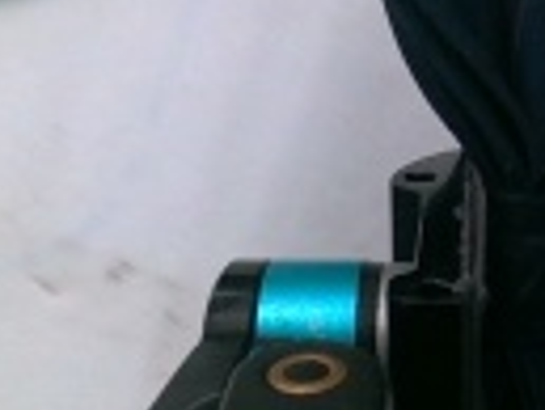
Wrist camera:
Of the spot at pixel (483, 205) and the spot at pixel (111, 365), which is a longer way from the camera? Reply in plain English. That's the spot at pixel (111, 365).
How far from the camera would you say the spot at pixel (226, 166) is? Reply in plain English. 184 millimetres or so.
distance from camera to the spot at pixel (504, 395)? Reply in plain English. That's 86 millimetres.
Can you measure the spot at pixel (504, 395) to the spot at pixel (57, 378)? Reply in plain English. Looks like 119 millimetres.
Looking at this photo, what's the depth of the spot at pixel (57, 378)? Reply in plain English. Around 186 millimetres.
What's the depth to the spot at pixel (52, 31)? Reply in plain English. 204 millimetres or so.
